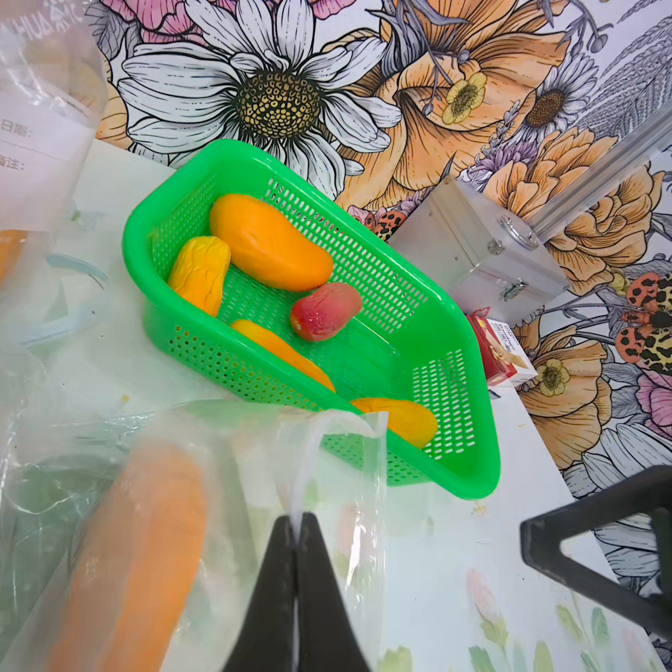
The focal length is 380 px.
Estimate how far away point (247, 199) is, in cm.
40.9
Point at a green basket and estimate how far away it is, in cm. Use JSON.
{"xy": [406, 351], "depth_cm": 50.7}
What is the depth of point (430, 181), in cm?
61.0
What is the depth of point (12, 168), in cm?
19.6
